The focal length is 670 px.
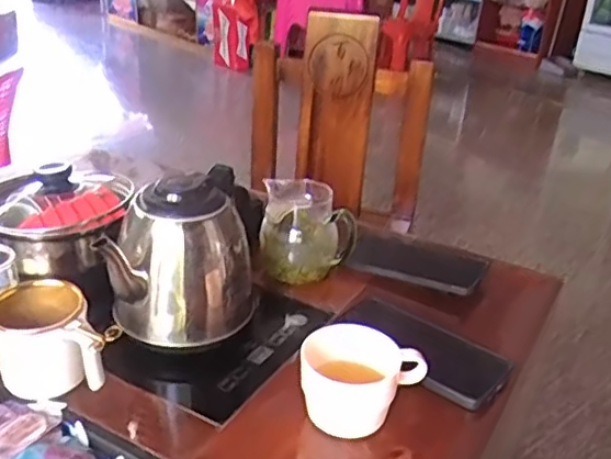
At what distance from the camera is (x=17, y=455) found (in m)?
0.483

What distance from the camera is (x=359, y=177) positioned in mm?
1545

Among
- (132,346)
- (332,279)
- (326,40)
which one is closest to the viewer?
(132,346)

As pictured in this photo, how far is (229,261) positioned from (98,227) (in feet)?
0.489

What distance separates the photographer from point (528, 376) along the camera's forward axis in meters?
1.689

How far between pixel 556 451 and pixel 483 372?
103.7 cm

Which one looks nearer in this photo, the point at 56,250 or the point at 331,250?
the point at 56,250

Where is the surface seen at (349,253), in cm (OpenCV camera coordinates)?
(4.7, 2.5, 71.2)

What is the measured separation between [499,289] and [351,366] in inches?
11.73

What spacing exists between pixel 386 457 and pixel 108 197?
0.383m

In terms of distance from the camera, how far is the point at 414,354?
535mm

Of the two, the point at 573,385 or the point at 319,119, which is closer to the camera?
the point at 319,119

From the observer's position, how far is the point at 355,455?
0.530 m

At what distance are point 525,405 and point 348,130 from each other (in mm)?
785

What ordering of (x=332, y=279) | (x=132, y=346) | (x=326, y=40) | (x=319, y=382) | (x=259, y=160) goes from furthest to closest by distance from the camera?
(x=259, y=160) → (x=326, y=40) → (x=332, y=279) → (x=132, y=346) → (x=319, y=382)

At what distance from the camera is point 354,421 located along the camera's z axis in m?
0.526

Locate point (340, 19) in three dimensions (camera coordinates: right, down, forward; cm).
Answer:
(7.7, -45.9, 145.3)

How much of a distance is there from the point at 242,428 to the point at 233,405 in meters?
0.139

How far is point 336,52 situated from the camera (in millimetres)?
1536

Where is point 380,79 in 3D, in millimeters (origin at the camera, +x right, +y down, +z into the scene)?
(169, -340, 1511)

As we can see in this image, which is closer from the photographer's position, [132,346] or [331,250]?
[132,346]

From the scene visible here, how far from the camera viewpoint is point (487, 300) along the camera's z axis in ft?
2.531

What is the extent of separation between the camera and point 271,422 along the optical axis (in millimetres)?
532
